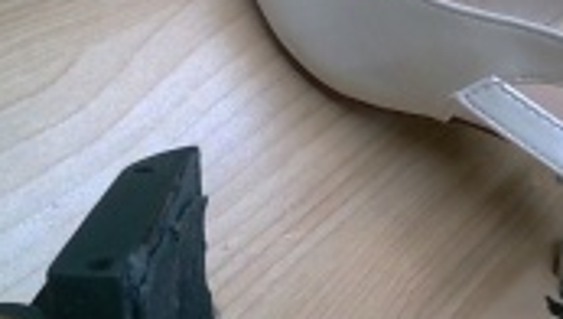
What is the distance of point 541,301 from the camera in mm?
213

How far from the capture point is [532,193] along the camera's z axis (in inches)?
8.98

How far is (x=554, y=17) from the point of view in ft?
0.688

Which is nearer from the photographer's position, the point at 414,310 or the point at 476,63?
the point at 476,63

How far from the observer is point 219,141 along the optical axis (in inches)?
7.71

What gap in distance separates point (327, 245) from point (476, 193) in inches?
2.23

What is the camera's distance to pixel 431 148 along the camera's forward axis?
221mm

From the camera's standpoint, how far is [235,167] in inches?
7.64

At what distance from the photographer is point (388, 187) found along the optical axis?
20.9cm

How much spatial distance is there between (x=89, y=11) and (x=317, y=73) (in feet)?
0.214

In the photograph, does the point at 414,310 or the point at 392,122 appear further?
the point at 392,122

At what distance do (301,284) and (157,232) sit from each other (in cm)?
10.6

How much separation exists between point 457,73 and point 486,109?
2.5 cm

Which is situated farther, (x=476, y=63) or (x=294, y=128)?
(x=294, y=128)

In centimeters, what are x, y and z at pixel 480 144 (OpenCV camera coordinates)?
(6.5, -0.5, 22.9)

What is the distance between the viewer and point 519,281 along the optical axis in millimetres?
211

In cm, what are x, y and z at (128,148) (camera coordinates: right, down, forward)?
(-3.9, -0.3, 18.5)

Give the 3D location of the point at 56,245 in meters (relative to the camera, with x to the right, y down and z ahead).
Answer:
(-0.053, 0.021, 0.169)

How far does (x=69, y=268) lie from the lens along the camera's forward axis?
0.246ft

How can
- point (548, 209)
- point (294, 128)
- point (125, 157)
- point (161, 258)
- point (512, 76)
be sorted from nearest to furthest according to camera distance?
point (161, 258) → point (512, 76) → point (125, 157) → point (294, 128) → point (548, 209)

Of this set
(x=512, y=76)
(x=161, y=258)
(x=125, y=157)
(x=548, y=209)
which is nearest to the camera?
(x=161, y=258)

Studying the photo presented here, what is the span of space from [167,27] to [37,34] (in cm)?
3.5
